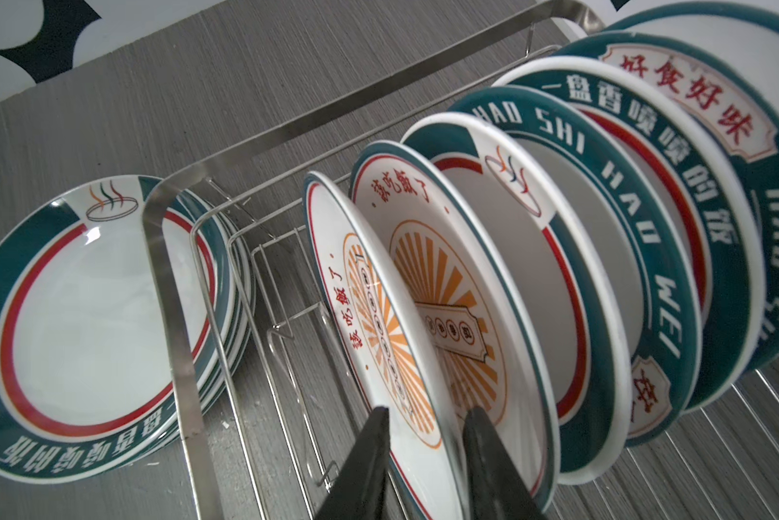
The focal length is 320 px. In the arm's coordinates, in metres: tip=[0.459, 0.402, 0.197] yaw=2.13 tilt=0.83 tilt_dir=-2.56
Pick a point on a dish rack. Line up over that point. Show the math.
Dish rack: pixel (268, 339)
Spot straight below the gripper: (427, 421)
Offset right in the picture ≈ -0.135 m
Offset up in the picture ≈ 0.036 m
Picture right, in the arm's axes = (cos(yaw), sin(yaw)) = (cos(2.13), sin(2.13)) = (-0.531, 0.848)
Picture up, in the arm's axes = (-sin(yaw), cos(yaw)) = (-0.848, -0.531)
Move = offset right × picture right + offset up × picture up = -0.135 × (-0.531, 0.848) + 0.036 × (-0.848, -0.531) = (0.041, -0.134) m
Goal = tip + move = (0.459, 0.402) + (0.041, -0.134) = (0.500, 0.268) m
Distance to move = √(0.041² + (-0.134)²) = 0.140 m
Lined up before moving (within 0.02 m)? 0.140 ≥ 0.02, so no
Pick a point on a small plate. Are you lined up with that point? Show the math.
Small plate: pixel (683, 164)
Spot straight below the gripper: (427, 421)
Offset right in the picture ≈ 0.093 m
Offset up in the picture ≈ 0.077 m
Picture right, in the arm's axes = (cos(yaw), sin(yaw)) = (cos(2.13), sin(2.13)) = (-0.531, 0.848)
Picture up, in the arm's axes = (-sin(yaw), cos(yaw)) = (-0.848, -0.531)
Move = offset right × picture right + offset up × picture up = 0.093 × (-0.531, 0.848) + 0.077 × (-0.848, -0.531) = (-0.115, 0.038) m
Goal = tip + move = (0.459, 0.402) + (-0.115, 0.038) = (0.344, 0.440) m
Distance to move = √((-0.115)² + 0.038²) = 0.121 m
Lined up (within 0.02 m)? 0.121 ≥ 0.02, so no
